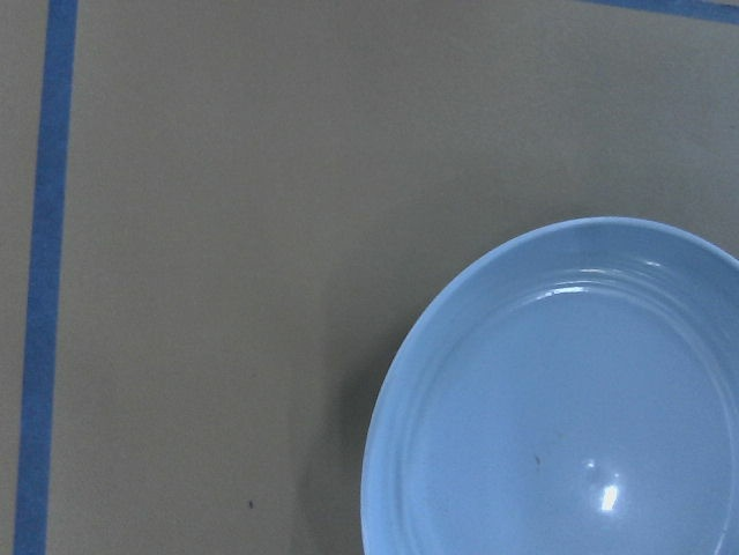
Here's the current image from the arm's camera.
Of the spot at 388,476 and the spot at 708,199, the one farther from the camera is the spot at 708,199.
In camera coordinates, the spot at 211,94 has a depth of 20.5 centimeters.
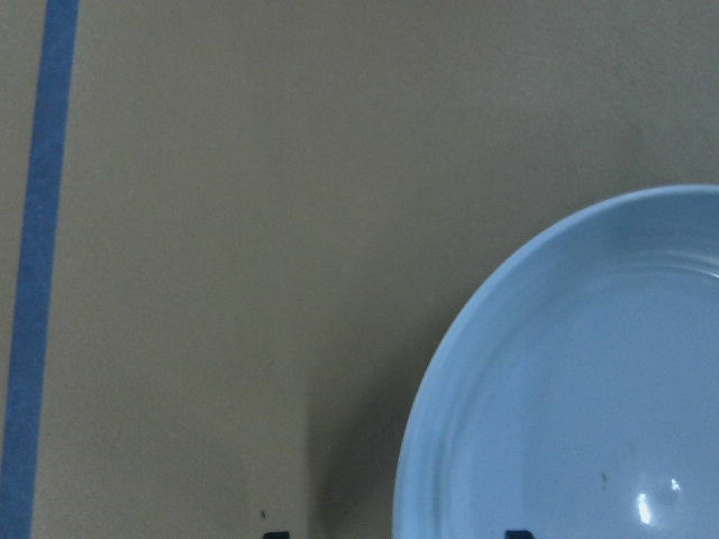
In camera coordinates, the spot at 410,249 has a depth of 17.6 centimeters.
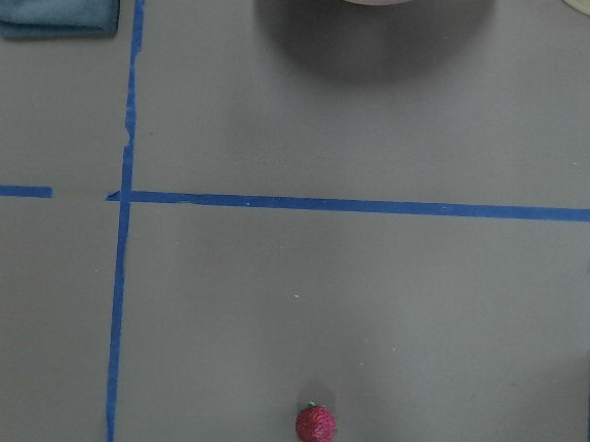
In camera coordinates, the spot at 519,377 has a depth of 37.5 centimeters.
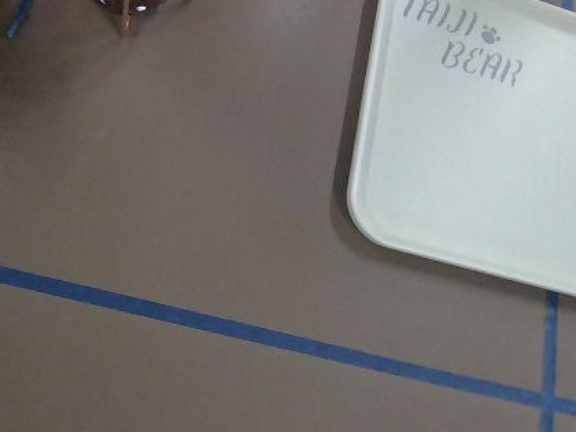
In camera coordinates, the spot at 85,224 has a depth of 38.7 centimeters.
